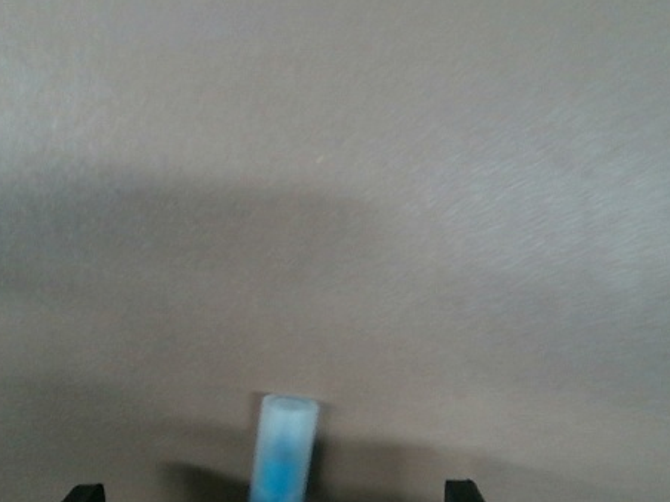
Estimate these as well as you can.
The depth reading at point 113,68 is 15.7 cm.
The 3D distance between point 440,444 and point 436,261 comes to 5.3 cm.
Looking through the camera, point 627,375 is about 16.3 cm away.
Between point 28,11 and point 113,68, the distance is 2.8 cm.
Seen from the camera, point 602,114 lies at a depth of 15.9 cm.
